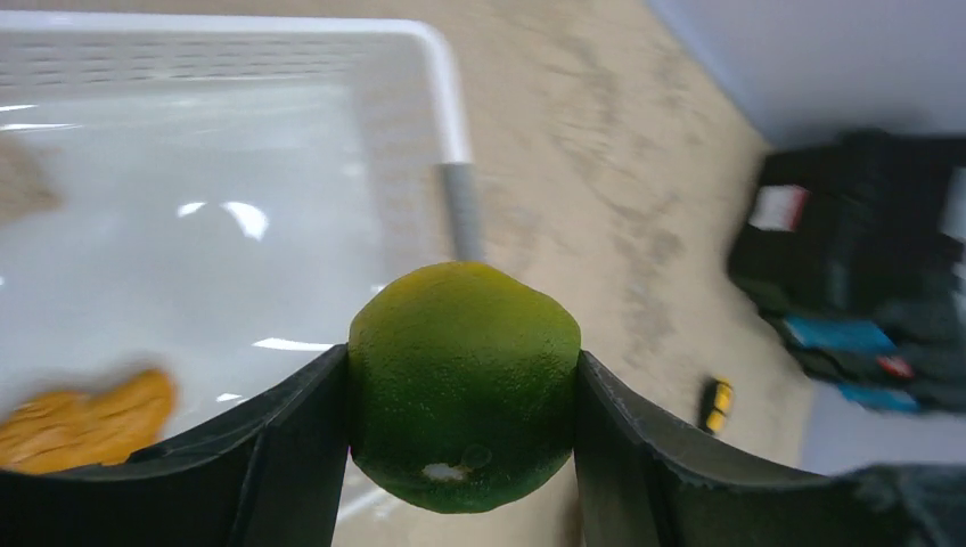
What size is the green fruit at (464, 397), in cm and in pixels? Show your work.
Physical span ≈ 6.5 cm
Opposite edges: (464, 262), (464, 512)
Apparent span = 512 - 262 = 250 px
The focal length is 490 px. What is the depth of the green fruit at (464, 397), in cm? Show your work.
Depth = focal length × physical span / apparent span = 490 × 6.5 / 250 = 12.7 cm
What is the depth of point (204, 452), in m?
0.072
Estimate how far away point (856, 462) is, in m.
0.813
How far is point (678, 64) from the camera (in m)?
0.484
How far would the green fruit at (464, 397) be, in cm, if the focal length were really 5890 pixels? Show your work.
Depth = focal length × physical span / apparent span = 5890 × 6.5 / 250 = 153.1 cm
